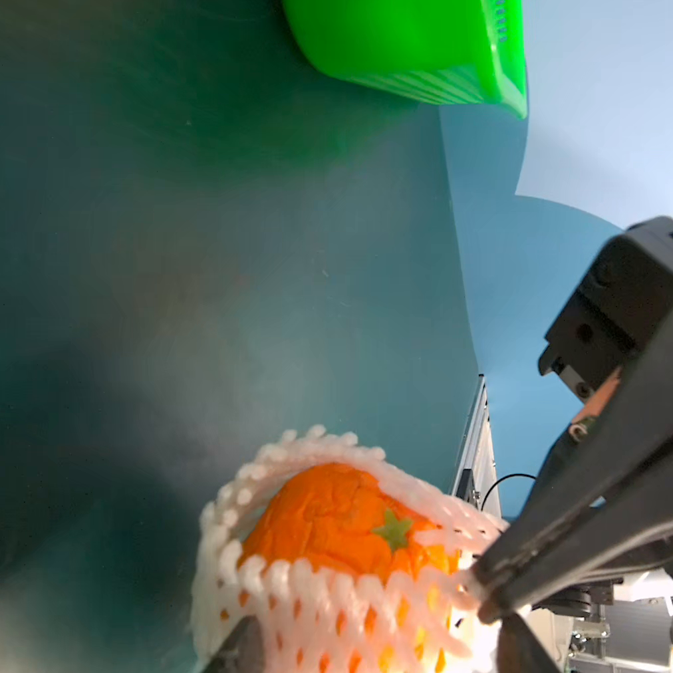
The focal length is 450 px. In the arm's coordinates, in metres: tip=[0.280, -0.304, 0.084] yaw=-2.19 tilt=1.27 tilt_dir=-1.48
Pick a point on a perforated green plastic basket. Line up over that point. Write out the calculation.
Perforated green plastic basket: at (403, 7)
Spot straight below the gripper: (131, 575)
Offset right in the picture ~ 0.044 m
Offset up in the picture ~ 0.195 m
Picture right, in the arm's axes = (cos(yaw), sin(yaw)) = (cos(-2.19), sin(-2.19)) = (-0.580, -0.814)
Picture up, in the arm's axes = (-sin(yaw), cos(yaw)) = (0.814, -0.580)
Move = offset right * picture right + offset up * picture up = 0.044 * (-0.580, -0.814) + 0.195 * (0.814, -0.580) = (0.133, -0.149) m
New position = tip + move = (0.280, -0.304) + (0.133, -0.149) = (0.413, -0.453) m
Distance to move = sqrt(0.133**2 + (-0.149)**2) = 0.200 m
Lined up before the move (within 0.02 m)? 0.200 >= 0.02, so no
